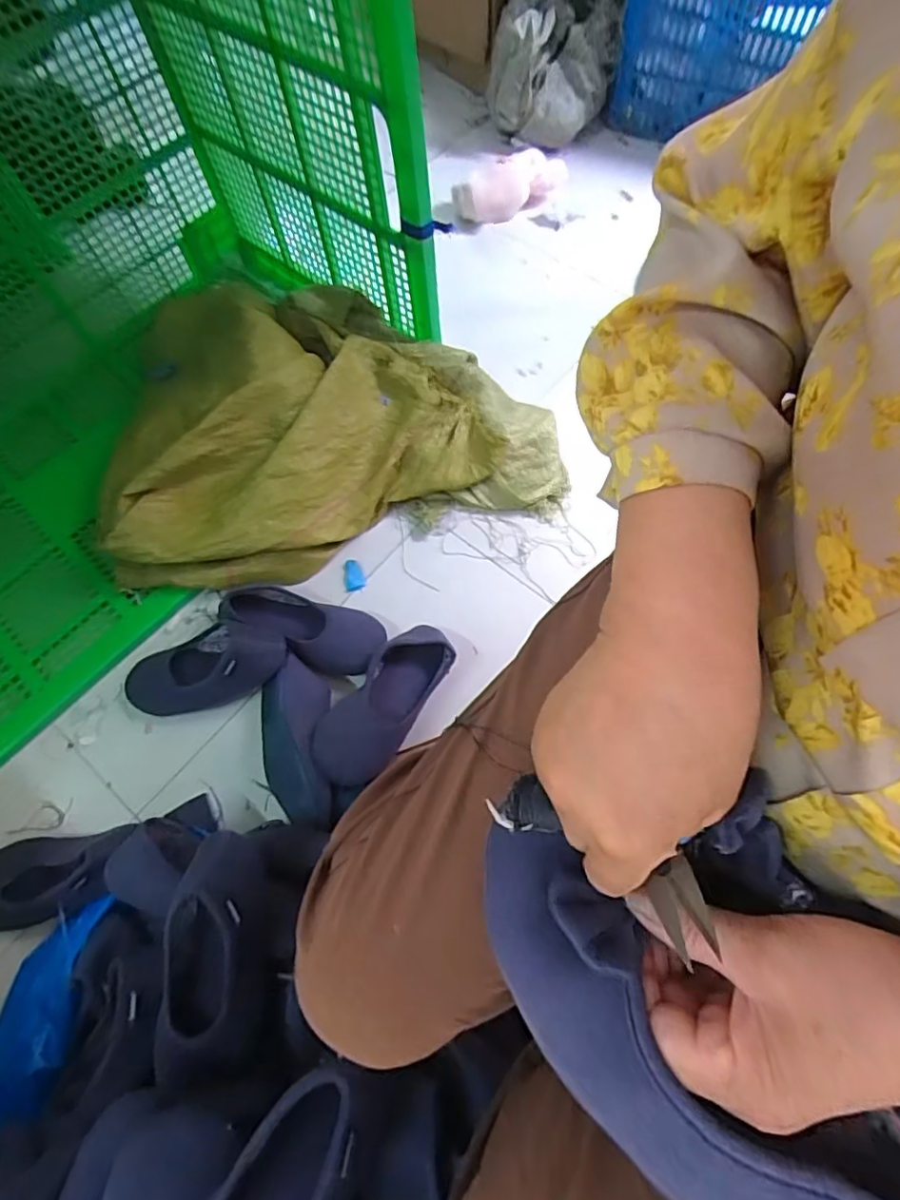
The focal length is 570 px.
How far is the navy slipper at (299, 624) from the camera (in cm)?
83.2
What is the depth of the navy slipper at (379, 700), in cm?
74.5
